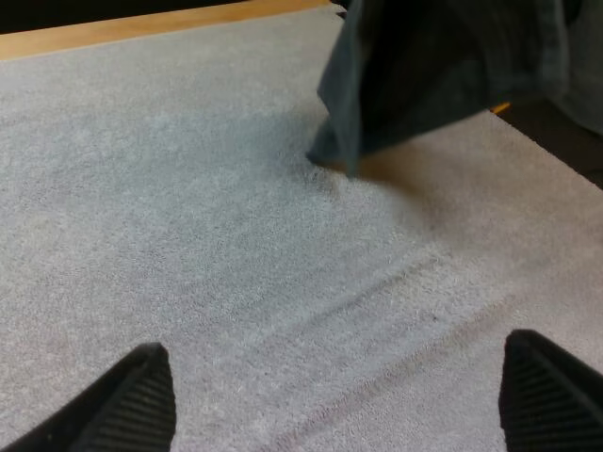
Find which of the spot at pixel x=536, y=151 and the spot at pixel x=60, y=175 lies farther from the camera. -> The spot at pixel x=536, y=151
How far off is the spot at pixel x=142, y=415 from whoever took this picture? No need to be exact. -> 88 millimetres
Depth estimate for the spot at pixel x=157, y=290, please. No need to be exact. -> 436 millimetres
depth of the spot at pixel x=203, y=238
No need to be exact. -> 483 millimetres
